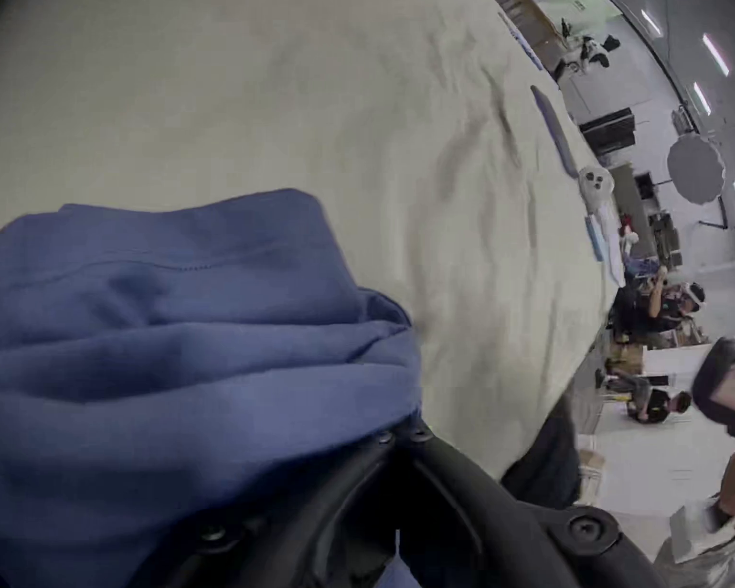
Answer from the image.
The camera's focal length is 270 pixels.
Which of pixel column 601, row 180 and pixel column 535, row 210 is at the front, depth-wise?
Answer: Pixel column 535, row 210
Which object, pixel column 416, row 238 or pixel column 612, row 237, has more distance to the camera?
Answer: Pixel column 612, row 237
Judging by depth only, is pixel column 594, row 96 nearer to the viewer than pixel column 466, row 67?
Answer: No
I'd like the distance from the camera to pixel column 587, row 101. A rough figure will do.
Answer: ~249 centimetres
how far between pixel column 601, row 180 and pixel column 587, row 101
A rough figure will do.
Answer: ~454 centimetres
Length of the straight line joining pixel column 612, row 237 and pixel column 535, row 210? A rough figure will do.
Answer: ~37 centimetres
